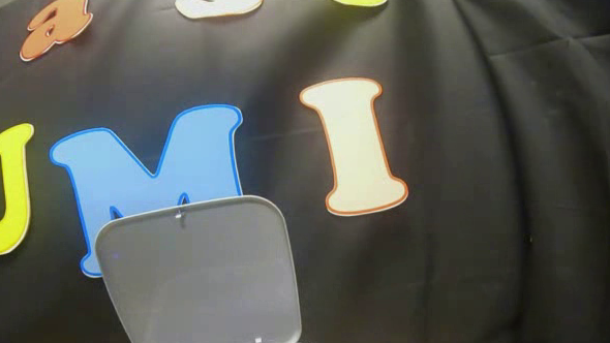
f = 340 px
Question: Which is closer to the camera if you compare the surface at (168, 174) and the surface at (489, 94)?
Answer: surface at (168, 174)

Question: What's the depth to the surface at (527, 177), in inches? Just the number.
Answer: 25.4

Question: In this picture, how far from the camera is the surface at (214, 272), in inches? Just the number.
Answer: 11.6

